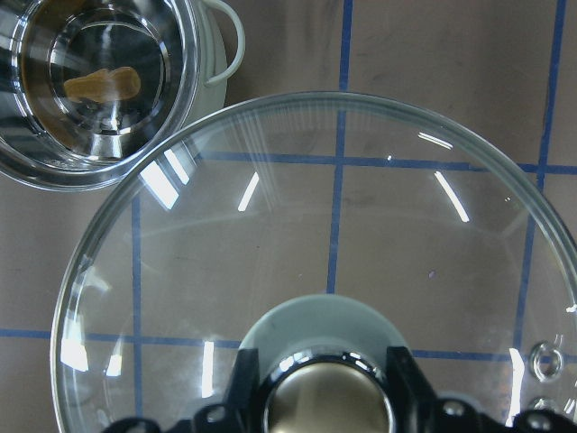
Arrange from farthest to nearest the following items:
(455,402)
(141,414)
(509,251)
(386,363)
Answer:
1. (509,251)
2. (141,414)
3. (386,363)
4. (455,402)

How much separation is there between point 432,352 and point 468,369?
0.046m

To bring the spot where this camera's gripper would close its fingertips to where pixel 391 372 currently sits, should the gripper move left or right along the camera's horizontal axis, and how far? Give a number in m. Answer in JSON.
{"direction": "right", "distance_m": 0.023}

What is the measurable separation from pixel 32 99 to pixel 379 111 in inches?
15.61

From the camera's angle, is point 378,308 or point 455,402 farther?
point 378,308

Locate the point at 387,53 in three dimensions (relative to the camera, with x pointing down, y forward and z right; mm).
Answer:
(-180, 468, 105)

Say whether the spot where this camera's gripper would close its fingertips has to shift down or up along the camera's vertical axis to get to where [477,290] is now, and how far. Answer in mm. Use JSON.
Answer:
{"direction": "down", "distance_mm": 31}

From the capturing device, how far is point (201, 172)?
0.723 feet

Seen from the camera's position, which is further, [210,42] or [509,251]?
[509,251]

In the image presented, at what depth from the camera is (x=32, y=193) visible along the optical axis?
503 mm

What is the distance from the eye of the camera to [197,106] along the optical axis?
0.363 metres

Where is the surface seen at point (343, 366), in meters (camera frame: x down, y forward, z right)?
(0.049, 0.134, 0.016)

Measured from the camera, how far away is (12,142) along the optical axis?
1.273ft

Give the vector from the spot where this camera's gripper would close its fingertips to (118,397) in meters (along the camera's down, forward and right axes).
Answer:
(0.033, 0.050, -0.100)

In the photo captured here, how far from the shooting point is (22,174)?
0.368 m

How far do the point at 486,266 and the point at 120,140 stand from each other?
42.7 cm

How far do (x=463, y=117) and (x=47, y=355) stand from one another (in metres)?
0.594

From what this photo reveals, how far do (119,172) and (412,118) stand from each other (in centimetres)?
26.6

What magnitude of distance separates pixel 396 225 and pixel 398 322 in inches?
4.82

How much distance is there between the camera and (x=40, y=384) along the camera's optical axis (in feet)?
1.779

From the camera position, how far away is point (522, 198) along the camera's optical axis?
0.632 feet

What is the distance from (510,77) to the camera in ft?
1.535

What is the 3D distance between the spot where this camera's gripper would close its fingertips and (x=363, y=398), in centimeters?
3.2

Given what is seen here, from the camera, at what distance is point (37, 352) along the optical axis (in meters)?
0.535

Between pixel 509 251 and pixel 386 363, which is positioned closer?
pixel 386 363

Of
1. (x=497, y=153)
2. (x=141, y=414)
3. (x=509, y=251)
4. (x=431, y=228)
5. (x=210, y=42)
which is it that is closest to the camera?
(x=497, y=153)

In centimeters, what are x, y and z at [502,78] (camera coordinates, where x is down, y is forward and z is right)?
(-15.3, 46.8, 23.5)
